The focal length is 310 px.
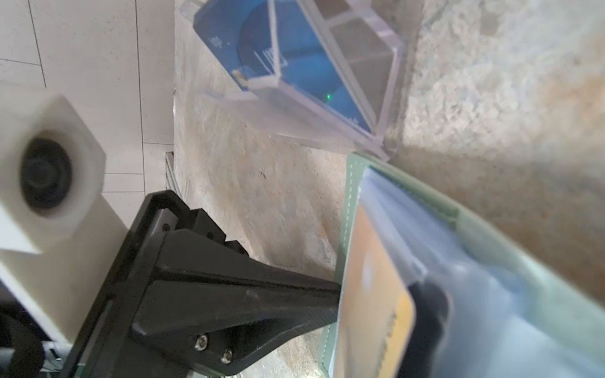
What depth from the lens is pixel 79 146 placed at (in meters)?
0.096

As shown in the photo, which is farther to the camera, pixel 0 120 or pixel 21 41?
pixel 21 41

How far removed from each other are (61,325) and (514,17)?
6.39 inches

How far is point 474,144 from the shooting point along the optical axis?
83 millimetres

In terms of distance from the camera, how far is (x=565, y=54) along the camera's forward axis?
67mm

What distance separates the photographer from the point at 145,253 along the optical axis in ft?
0.435

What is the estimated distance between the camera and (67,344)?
4.45 inches

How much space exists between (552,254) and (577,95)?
0.032 m

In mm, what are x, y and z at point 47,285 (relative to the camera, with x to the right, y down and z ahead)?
(-83, 30, 101)

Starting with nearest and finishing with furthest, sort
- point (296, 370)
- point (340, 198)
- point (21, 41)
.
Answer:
point (340, 198)
point (296, 370)
point (21, 41)

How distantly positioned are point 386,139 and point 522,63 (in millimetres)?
42

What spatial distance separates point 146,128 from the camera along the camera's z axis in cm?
57.7

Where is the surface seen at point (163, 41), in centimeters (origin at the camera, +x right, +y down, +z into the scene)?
(-21.7, -21.3, 52.9)

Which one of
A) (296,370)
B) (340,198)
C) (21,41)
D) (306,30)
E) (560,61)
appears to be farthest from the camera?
(21,41)

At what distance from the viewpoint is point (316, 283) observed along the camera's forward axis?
121mm

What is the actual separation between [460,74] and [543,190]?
37 millimetres

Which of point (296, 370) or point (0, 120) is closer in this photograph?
point (0, 120)

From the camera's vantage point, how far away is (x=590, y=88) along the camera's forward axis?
63mm

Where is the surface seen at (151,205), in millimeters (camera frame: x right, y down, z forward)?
(-76, 9, 159)

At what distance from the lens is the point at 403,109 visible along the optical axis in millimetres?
104

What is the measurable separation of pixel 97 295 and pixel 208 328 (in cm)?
5.0

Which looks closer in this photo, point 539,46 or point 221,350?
point 539,46
